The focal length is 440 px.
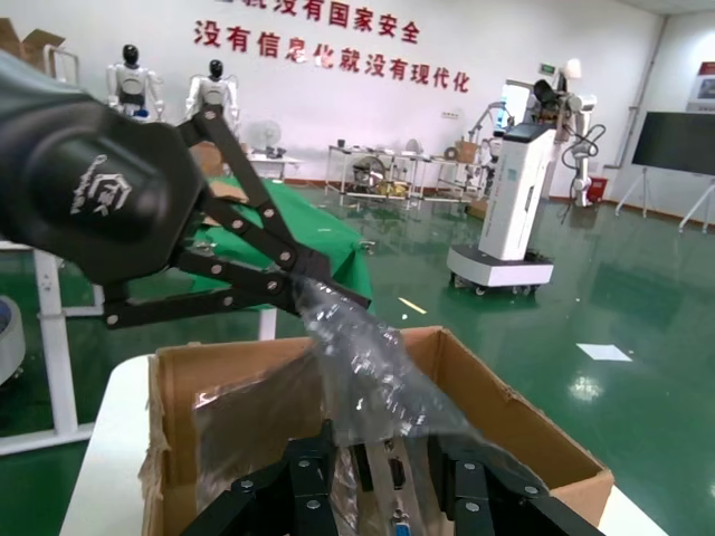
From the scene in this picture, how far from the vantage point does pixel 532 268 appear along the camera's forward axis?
120.67 inches

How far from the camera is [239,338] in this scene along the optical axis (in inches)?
87.04

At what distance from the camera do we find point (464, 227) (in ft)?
16.879

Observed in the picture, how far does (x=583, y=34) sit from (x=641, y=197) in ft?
8.791

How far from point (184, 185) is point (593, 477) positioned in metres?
0.326

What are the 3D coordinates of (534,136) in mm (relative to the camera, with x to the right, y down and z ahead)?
(1125, -864, 2804)

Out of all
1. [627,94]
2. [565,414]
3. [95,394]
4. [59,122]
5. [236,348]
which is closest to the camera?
[59,122]

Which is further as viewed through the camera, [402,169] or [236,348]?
[402,169]

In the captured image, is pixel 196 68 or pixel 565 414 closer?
pixel 565 414

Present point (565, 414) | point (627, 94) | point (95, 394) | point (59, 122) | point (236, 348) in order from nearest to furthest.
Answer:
point (59, 122), point (236, 348), point (95, 394), point (565, 414), point (627, 94)

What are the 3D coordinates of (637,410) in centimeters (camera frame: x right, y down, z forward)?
(124.5, 62.6, 194.3)

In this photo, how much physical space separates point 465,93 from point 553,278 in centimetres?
404.3

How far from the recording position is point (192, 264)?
206 mm

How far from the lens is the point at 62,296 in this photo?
238.9cm

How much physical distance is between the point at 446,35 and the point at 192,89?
361.4 centimetres

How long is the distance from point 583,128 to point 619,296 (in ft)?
4.586

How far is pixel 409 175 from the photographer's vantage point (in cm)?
633.8

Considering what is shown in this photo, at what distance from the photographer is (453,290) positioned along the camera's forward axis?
3.136 metres

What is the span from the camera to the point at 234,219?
8.20 inches

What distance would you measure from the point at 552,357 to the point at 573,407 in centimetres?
43.7

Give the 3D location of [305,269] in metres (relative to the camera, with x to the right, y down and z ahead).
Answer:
(-0.027, -0.001, 0.217)

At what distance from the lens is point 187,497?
0.438 metres

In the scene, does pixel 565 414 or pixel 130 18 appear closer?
pixel 565 414
